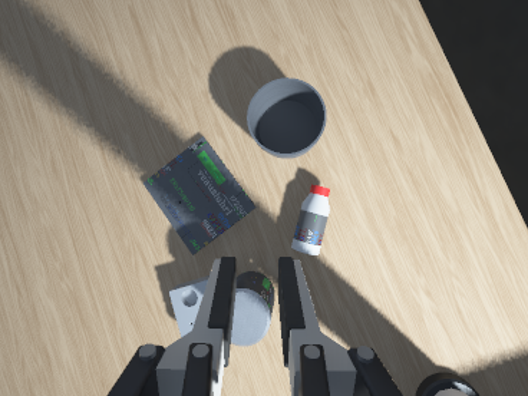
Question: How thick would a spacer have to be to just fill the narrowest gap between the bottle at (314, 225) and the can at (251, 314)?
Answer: approx. 6.4 centimeters

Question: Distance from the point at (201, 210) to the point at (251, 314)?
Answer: approx. 19.0 centimeters

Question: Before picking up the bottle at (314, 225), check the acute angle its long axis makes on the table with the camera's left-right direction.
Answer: approx. 75°

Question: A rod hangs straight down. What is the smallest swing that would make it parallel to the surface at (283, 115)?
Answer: approx. 90°

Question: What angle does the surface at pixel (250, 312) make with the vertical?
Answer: approx. 90°

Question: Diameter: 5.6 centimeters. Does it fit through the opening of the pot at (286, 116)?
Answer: yep

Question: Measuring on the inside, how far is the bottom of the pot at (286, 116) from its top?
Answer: approx. 7.4 centimeters

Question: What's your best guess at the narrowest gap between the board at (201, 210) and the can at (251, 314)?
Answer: approx. 7.1 centimeters

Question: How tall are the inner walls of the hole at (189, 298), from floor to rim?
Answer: approx. 1.4 centimeters

